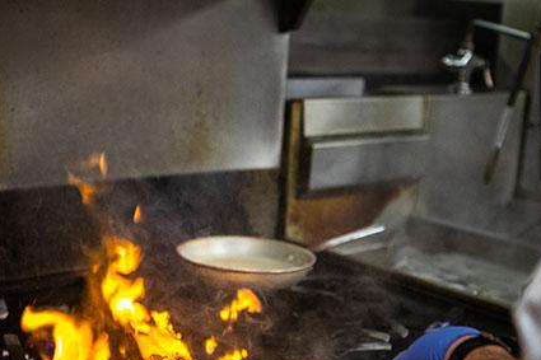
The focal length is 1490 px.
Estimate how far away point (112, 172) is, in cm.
268.9
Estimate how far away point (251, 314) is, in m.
2.457
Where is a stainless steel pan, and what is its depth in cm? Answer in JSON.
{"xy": [257, 260], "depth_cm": 262.8}
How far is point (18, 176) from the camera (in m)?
2.557
